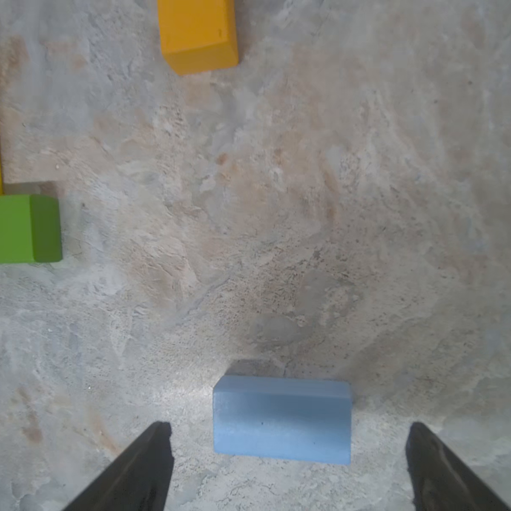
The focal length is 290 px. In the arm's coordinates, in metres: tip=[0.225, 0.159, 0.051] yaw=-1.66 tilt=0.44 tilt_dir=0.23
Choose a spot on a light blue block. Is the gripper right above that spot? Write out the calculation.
Light blue block: pixel (283, 419)
Where the gripper would land: (296, 398)
Offset right in the image ≈ -0.005 m
Offset up in the image ≈ -0.009 m
Image right, in the arm's axes = (cos(yaw), sin(yaw)) = (cos(-1.66), sin(-1.66)) = (-0.089, -0.996)
Image up, in the arm's axes = (-sin(yaw), cos(yaw)) = (0.996, -0.089)
Move = offset right × image right + offset up × image up = -0.005 × (-0.089, -0.996) + (-0.009) × (0.996, -0.089) = (-0.009, 0.006) m
Target = tip + move = (0.225, 0.159) + (-0.009, 0.006) = (0.216, 0.165) m
Length of the move = √((-0.009)² + 0.006²) = 0.011 m
Lined up (within 0.02 m)? 0.011 < 0.02, so yes
